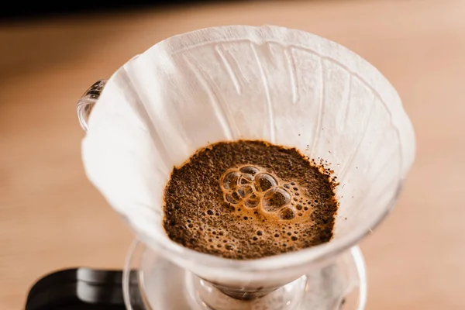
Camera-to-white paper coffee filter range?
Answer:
around 32.9 centimetres
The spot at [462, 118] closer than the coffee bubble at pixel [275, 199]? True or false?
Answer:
false
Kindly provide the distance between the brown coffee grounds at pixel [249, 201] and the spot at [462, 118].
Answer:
around 13.8 centimetres
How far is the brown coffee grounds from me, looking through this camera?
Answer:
around 31.0 centimetres
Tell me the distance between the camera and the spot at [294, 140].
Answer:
around 32.6 centimetres
